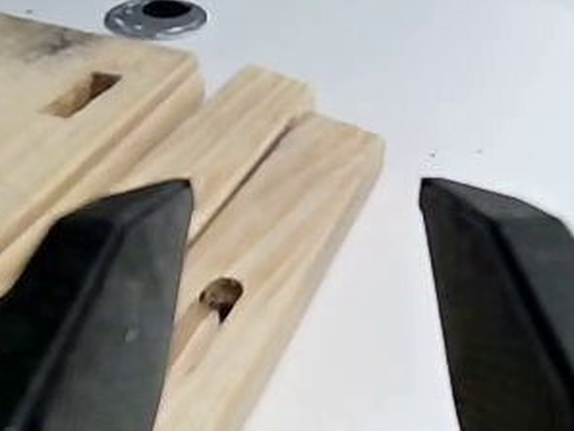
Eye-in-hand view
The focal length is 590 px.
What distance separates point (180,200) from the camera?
Roughly 9.5 cm from the viewpoint.
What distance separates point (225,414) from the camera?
Roughly 13.3 cm from the viewpoint.
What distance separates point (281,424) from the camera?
Roughly 15.0 cm from the viewpoint.
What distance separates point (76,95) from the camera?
Roughly 22.7 cm from the viewpoint.
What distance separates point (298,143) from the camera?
Roughly 21.1 cm from the viewpoint.
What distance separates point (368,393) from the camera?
Roughly 15.8 cm from the viewpoint.
